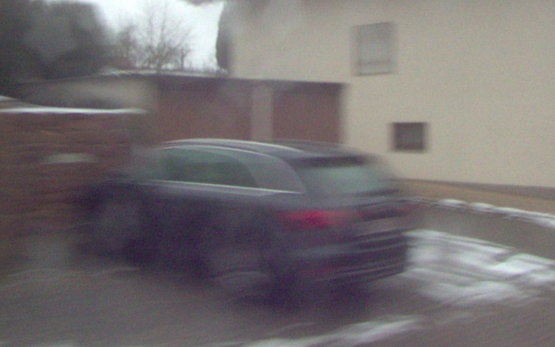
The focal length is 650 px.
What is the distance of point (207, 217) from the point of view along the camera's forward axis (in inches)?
240

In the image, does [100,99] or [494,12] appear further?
[494,12]

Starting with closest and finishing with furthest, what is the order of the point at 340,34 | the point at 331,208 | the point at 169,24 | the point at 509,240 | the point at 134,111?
1. the point at 331,208
2. the point at 509,240
3. the point at 134,111
4. the point at 340,34
5. the point at 169,24

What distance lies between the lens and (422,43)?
1619cm

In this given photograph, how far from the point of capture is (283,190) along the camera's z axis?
5580 millimetres

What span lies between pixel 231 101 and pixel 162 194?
5397 mm

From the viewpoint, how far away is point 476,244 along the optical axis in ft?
29.1

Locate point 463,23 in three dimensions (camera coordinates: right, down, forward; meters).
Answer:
(4.46, -3.47, 15.47)

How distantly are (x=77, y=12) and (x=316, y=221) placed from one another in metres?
13.0

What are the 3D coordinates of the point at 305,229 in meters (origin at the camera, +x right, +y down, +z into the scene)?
(0.23, 0.44, 5.40)

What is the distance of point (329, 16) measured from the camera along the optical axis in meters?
17.9

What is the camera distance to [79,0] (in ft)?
55.5

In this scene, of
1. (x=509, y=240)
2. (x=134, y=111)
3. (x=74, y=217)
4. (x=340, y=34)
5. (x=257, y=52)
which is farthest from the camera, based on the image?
(x=257, y=52)

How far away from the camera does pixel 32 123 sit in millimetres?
9089

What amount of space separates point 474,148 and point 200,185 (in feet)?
35.4

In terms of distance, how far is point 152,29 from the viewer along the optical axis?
67.9 metres

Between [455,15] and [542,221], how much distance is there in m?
6.01

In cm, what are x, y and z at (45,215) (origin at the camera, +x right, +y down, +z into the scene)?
(-332, 57, 918)

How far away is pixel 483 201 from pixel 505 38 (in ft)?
13.4

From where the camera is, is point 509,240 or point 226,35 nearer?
point 509,240

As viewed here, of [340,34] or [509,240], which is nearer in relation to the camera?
[509,240]

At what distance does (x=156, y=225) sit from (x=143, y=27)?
2557 inches

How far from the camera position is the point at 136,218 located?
6887 mm
